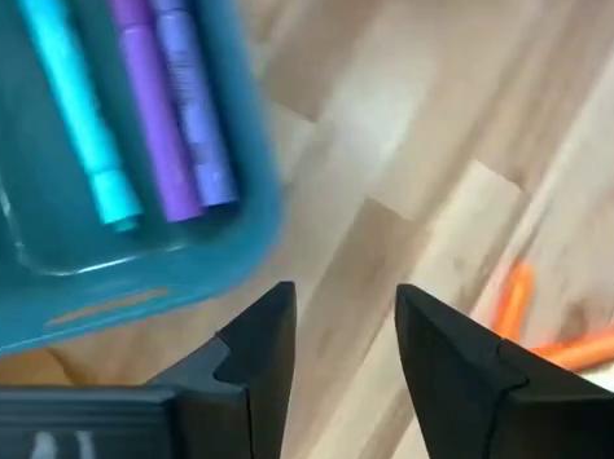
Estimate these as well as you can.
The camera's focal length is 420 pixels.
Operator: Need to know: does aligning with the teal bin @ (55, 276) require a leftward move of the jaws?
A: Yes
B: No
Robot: A: Yes
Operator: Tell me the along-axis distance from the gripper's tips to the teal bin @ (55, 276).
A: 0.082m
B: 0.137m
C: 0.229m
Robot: A: 0.082m
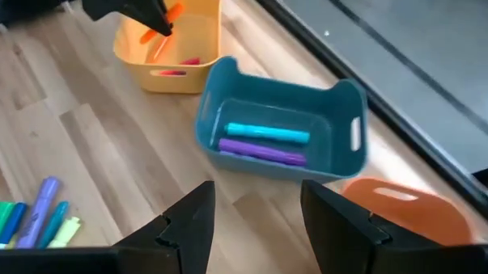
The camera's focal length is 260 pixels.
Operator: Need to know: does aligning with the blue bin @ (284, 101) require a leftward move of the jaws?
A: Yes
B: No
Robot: B: No
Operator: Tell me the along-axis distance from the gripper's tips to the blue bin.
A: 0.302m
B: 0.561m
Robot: A: 0.302m
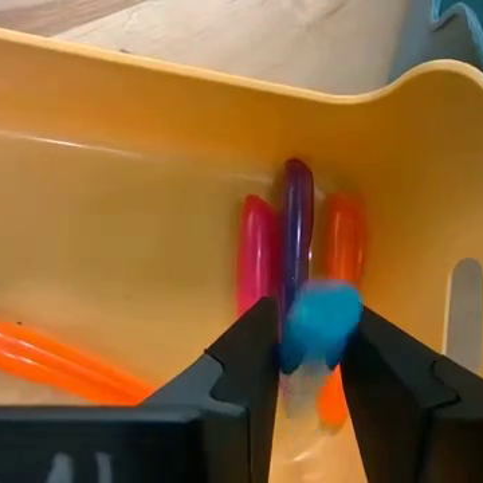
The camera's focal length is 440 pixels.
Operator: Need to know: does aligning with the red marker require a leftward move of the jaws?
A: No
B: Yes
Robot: B: Yes
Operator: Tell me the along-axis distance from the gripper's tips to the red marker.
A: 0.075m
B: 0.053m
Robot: B: 0.053m
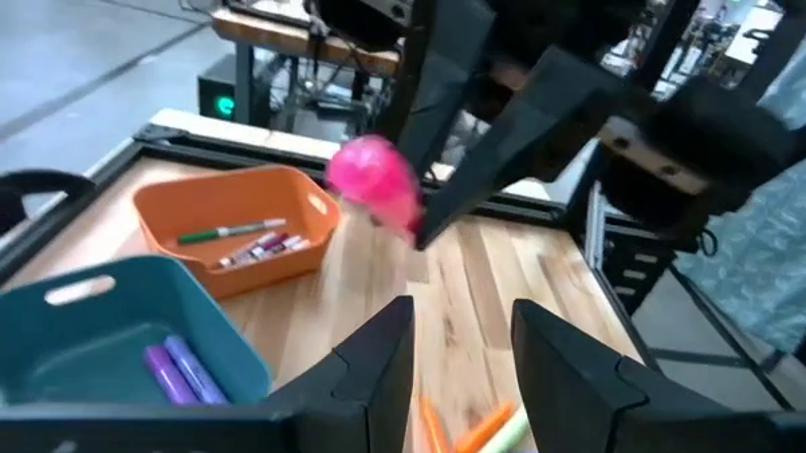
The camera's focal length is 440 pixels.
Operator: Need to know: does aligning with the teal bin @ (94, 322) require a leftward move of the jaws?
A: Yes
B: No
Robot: A: Yes
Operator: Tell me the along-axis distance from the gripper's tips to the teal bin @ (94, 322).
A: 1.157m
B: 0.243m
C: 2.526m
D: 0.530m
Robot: B: 0.243m
